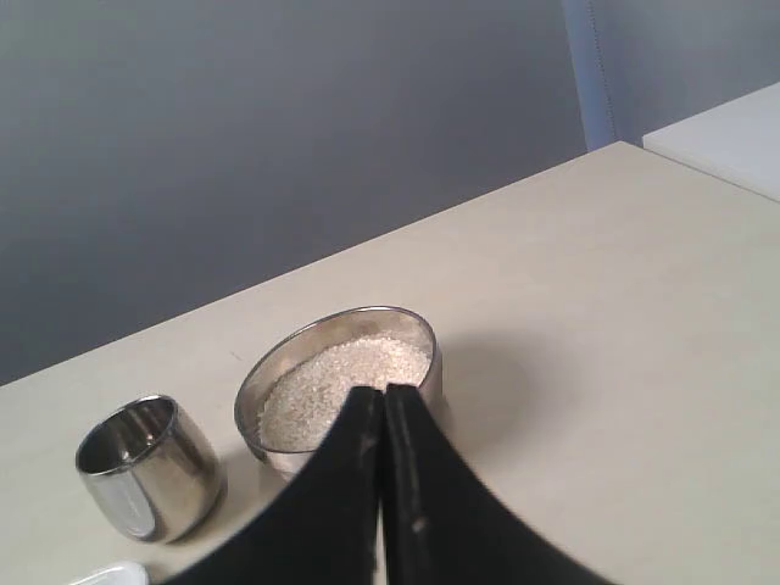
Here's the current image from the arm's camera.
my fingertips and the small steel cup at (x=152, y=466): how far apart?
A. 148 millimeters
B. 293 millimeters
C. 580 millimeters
B.
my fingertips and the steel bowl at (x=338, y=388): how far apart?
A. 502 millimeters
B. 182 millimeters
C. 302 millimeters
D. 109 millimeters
C.
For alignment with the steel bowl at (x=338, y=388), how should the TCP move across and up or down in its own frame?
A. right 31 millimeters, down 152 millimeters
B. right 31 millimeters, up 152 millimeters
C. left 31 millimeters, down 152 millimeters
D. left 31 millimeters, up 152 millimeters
C.
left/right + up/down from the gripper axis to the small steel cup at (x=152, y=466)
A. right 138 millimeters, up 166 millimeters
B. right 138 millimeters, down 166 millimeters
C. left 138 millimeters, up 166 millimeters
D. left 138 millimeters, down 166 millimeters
D.
